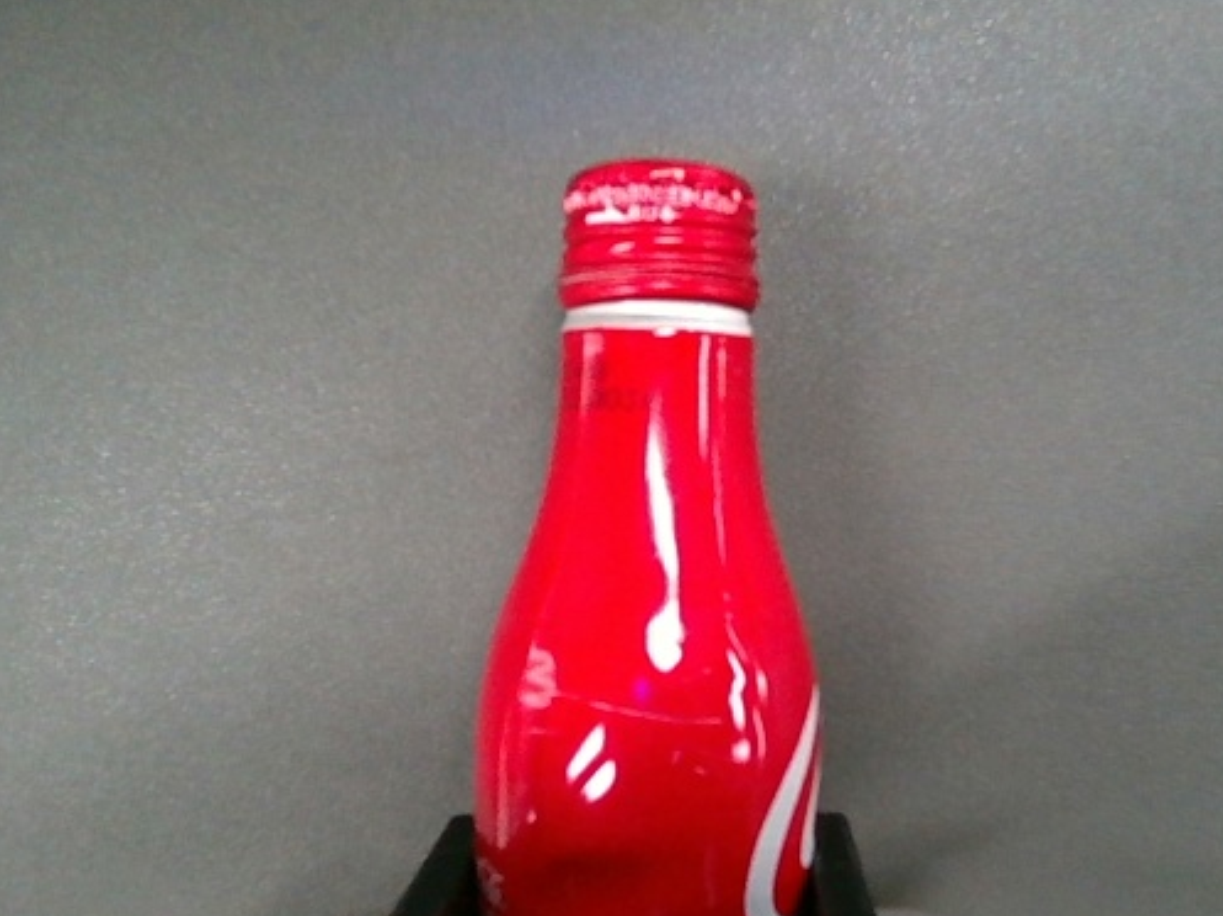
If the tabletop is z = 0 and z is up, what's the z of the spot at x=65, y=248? 0.0 centimeters
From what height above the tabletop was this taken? 16.2 centimeters
